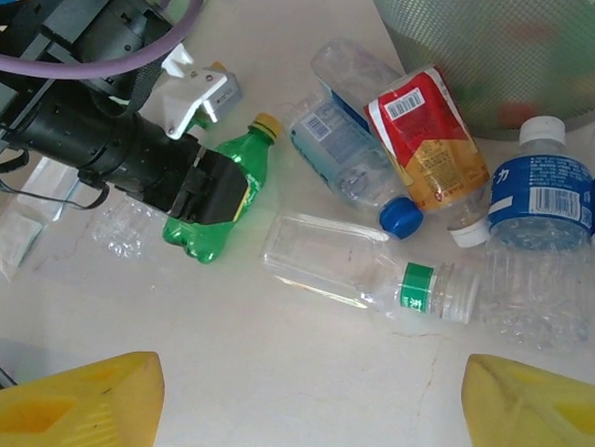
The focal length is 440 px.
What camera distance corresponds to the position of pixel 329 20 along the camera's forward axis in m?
0.521

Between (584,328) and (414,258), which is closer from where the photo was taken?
(584,328)

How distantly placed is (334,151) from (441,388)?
0.201 metres

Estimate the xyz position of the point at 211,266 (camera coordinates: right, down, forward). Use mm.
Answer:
(-88, 44, 446)

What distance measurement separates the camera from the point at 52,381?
78 mm

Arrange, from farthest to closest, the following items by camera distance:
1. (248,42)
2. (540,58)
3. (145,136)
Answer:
1. (248,42)
2. (145,136)
3. (540,58)

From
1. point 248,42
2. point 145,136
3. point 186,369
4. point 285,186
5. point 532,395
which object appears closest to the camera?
point 532,395

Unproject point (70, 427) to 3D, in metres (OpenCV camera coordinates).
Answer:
(-0.033, 0.029, 0.063)

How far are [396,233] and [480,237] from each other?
0.061 metres

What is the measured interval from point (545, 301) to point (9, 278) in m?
0.633

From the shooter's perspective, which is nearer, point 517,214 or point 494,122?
point 517,214

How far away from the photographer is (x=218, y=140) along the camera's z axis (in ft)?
1.704

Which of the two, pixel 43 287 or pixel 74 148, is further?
pixel 43 287

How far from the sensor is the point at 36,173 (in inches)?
25.82

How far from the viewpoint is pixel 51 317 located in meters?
0.523

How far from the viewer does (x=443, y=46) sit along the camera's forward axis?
28.8cm

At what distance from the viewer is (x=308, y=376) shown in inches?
13.96

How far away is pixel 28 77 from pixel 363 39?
34.9cm

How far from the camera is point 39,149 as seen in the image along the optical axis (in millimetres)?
272

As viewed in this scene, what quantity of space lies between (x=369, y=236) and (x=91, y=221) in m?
0.398

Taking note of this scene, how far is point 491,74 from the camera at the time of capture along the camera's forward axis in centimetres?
29.3

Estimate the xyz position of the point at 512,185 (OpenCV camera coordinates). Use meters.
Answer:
(0.143, -0.025, 0.284)

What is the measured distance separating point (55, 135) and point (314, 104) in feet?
0.716
